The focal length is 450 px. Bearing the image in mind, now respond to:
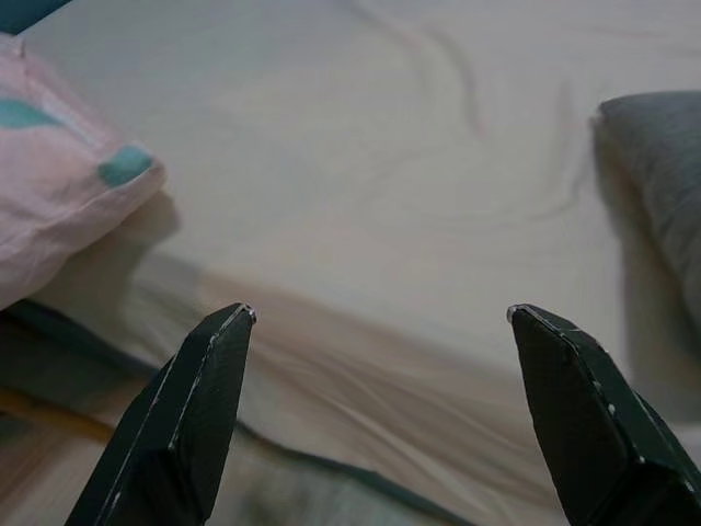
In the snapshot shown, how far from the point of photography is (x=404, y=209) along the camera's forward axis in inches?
14.86

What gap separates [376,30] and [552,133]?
29.8cm

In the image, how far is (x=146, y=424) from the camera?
68 mm

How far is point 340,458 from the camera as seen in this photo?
448 mm

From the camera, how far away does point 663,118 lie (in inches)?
12.84

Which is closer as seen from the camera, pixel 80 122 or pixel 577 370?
pixel 577 370

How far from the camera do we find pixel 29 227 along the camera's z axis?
0.29m

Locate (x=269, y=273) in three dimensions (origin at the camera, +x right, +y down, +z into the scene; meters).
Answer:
(-0.066, 0.009, 0.353)

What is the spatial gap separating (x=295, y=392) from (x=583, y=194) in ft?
0.98

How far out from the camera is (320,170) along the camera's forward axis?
419 mm

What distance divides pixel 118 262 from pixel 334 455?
27.3cm

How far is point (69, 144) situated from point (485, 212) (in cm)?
30.3

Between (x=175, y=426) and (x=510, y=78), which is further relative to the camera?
(x=510, y=78)

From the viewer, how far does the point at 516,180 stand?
38.7 centimetres

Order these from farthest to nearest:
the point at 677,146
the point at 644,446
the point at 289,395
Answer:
1. the point at 289,395
2. the point at 677,146
3. the point at 644,446

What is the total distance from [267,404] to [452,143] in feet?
1.01

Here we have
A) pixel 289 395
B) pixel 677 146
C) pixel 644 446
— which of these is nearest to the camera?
pixel 644 446

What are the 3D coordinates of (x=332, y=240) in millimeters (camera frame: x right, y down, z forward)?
(-17, -18, 364)

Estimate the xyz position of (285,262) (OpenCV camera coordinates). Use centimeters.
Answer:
(-5.4, 0.0, 35.6)

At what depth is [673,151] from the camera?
0.968ft

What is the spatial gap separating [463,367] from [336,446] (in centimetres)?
19.6

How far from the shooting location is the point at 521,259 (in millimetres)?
334

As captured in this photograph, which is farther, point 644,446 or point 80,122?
point 80,122
